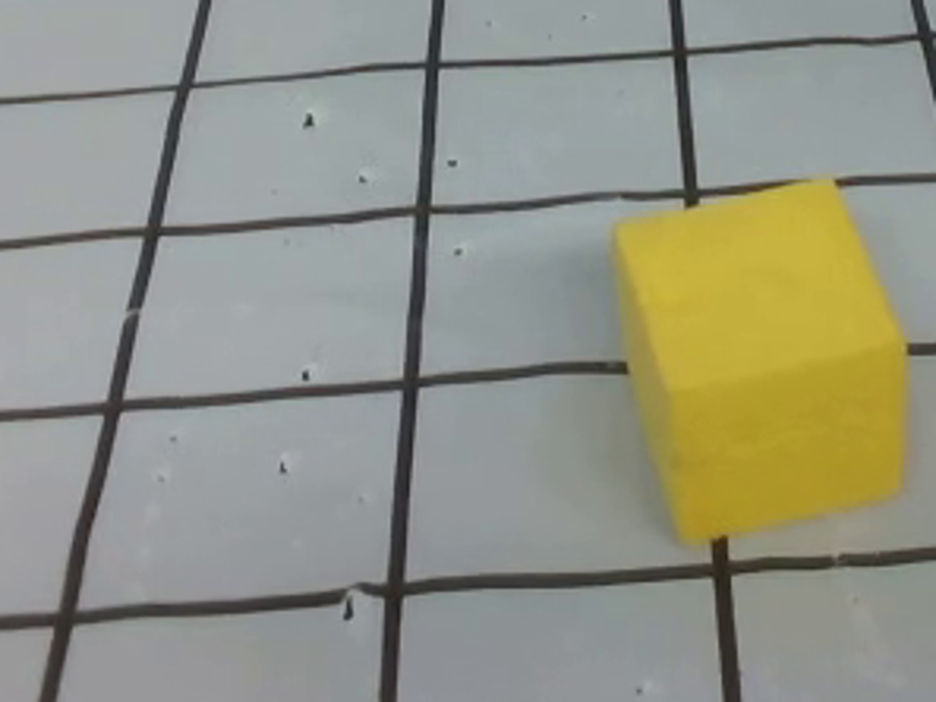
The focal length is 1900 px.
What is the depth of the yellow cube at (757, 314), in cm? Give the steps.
Physical span ≈ 4.8 cm
Endpoints: (732, 202), (803, 515)
Apparent span = √((803 - 732)² + (515 - 202)²) = 321 px
Distance = focal length × physical span / apparent span = 1900 × 4.8 / 321 = 28.4 cm
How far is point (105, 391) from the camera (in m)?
0.31
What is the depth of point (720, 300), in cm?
27.5
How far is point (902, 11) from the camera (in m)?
0.38
